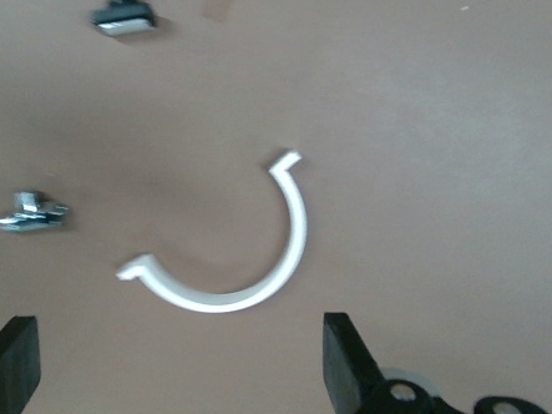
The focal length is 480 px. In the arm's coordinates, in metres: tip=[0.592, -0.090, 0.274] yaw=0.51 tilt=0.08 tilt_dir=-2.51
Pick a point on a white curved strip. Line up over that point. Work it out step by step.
White curved strip: at (143, 268)
Going straight down, the gripper lands at: (228, 179)
Offset right in the picture ~ -0.079 m
Offset up in the picture ~ -0.081 m
Picture right, in the arm's axes = (cos(yaw), sin(yaw)) = (cos(0.51), sin(0.51)) = (0.873, 0.488)
Picture up, in the arm's axes = (-sin(yaw), cos(yaw)) = (-0.488, 0.873)
Move = offset right * picture right + offset up * picture up = -0.079 * (0.873, 0.488) + (-0.081) * (-0.488, 0.873) = (-0.029, -0.109) m
Target = tip + move = (0.592, -0.090) + (-0.029, -0.109) = (0.563, -0.199) m
Length of the move = sqrt((-0.029)**2 + (-0.109)**2) = 0.113 m
Lined up already (within 0.02 m)? 0.113 >= 0.02, so no
